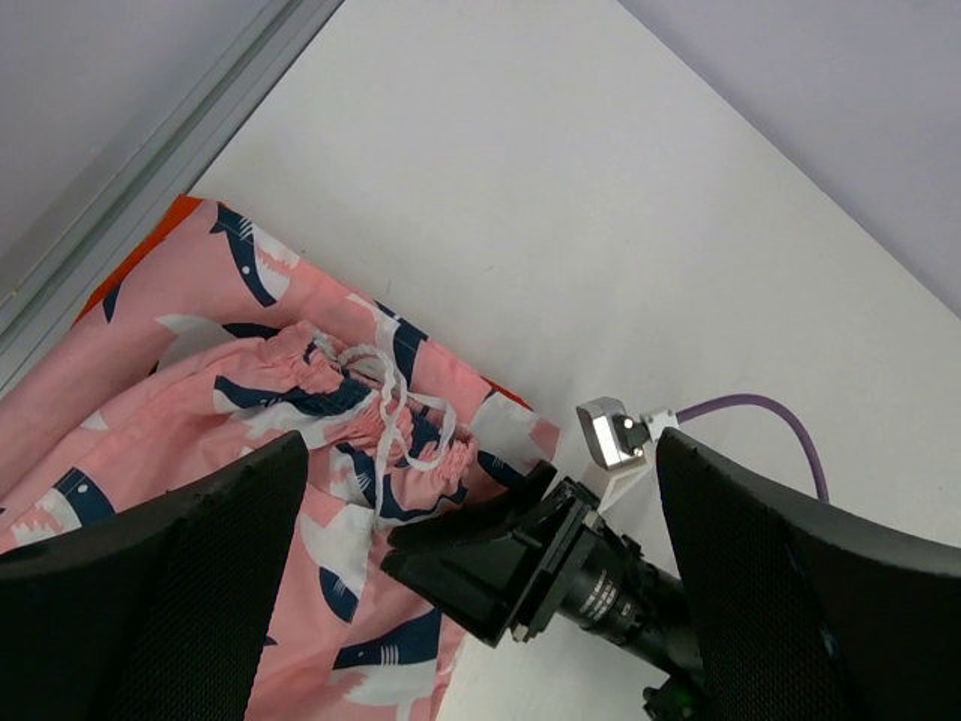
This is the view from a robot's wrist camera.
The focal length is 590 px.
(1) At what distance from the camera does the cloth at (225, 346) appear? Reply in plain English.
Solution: The camera is 322 mm from the cloth.
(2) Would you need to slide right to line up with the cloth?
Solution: No.
